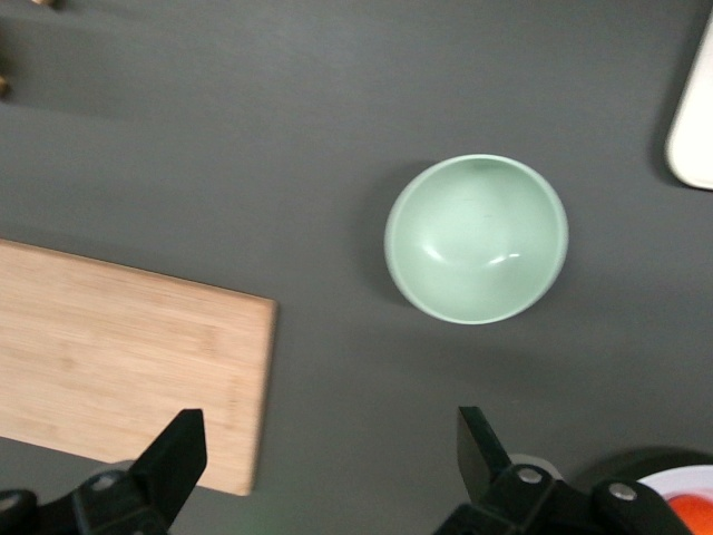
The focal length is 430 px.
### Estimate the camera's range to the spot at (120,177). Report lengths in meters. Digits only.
0.408

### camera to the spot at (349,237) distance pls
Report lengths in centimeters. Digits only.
40.1

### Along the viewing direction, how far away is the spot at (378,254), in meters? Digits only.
0.402

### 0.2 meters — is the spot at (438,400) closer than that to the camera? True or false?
False

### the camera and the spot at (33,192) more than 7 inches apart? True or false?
True

